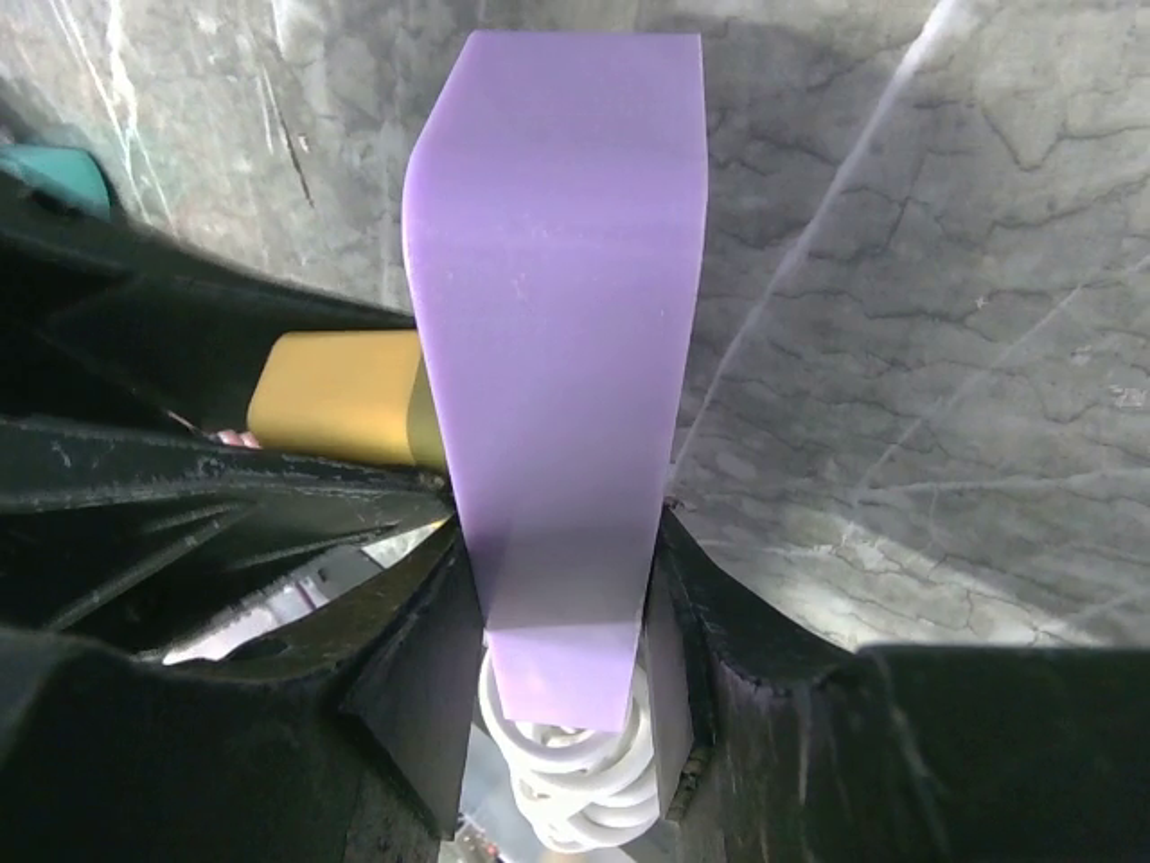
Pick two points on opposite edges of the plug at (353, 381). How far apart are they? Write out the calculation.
True size: about 2.5 cm
Edge pixels: (344, 459), (360, 331)
Size in pixels = sqrt((360 - 344)^2 + (459 - 331)^2) = 129 px
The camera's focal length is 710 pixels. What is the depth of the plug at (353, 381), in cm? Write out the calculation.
Distance from the camera = focal length * true size / size in pixels = 710 * 2.5 / 129 = 13.8 cm
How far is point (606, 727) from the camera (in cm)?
18.2
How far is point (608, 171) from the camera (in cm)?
7.0
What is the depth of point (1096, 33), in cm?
7.7
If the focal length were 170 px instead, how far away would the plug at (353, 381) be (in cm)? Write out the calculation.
Distance from the camera = focal length * true size / size in pixels = 170 * 2.5 / 129 = 3.3 cm
